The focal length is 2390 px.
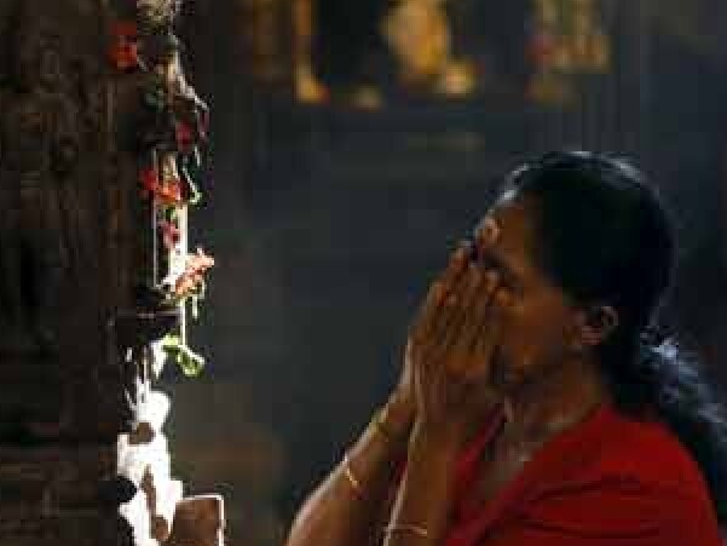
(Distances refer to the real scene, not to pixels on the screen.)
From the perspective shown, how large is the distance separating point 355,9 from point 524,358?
29.1 feet

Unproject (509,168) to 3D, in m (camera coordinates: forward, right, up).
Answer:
(12.43, 0.75, 0.54)

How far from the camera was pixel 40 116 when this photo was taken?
209 inches

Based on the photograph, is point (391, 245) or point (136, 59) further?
point (391, 245)

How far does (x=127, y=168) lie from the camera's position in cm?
540

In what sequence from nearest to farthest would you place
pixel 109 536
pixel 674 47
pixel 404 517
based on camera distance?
pixel 404 517
pixel 109 536
pixel 674 47

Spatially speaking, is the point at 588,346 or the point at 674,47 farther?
the point at 674,47

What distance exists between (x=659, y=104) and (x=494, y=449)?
304 inches

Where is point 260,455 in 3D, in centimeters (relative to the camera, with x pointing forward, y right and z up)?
(1145, -49, -88)

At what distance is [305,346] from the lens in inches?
476

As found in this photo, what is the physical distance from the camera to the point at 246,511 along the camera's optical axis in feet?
37.1

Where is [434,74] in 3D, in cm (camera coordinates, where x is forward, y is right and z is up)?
(1244, 37, 103)

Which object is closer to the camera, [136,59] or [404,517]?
[404,517]

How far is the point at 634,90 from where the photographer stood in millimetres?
11495

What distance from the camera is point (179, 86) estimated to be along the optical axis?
550cm

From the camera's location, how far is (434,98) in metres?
12.4

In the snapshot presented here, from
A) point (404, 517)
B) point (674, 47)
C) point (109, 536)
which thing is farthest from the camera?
point (674, 47)

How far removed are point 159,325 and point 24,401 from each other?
36cm

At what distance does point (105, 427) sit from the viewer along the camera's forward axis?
17.6 feet

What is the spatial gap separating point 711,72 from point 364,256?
210 centimetres

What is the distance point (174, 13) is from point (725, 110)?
5.69 metres

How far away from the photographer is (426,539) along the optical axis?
3506mm

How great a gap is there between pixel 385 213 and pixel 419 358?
8673 mm
